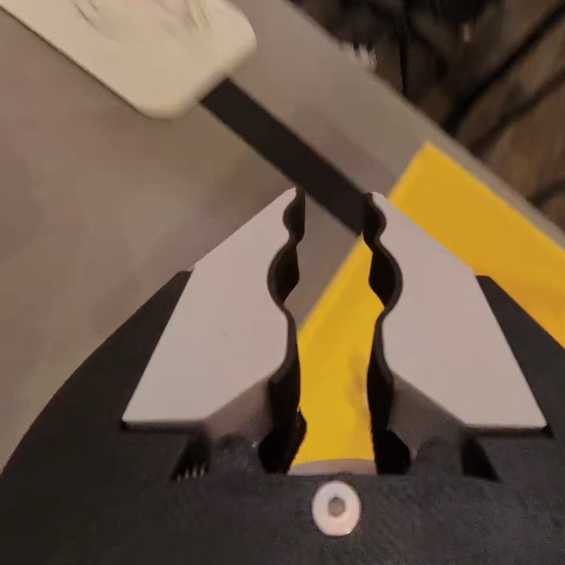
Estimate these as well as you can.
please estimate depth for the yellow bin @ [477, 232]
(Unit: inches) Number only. 13.9
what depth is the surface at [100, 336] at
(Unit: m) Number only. 0.337
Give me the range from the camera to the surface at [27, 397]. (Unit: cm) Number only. 32.2
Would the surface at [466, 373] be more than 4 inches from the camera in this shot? No.
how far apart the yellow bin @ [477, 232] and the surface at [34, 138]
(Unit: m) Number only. 0.401
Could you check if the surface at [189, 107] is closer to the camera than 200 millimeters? No.
